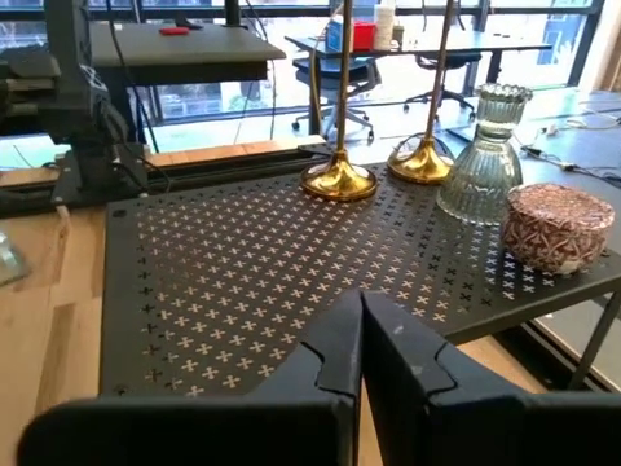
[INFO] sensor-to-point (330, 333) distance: 7.7 centimetres
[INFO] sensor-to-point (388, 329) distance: 7.9 centimetres
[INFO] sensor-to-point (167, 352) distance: 20.3 centimetres
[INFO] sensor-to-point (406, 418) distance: 6.6 centimetres
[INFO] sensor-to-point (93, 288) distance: 45.8 centimetres
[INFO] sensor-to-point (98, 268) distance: 48.7 centimetres
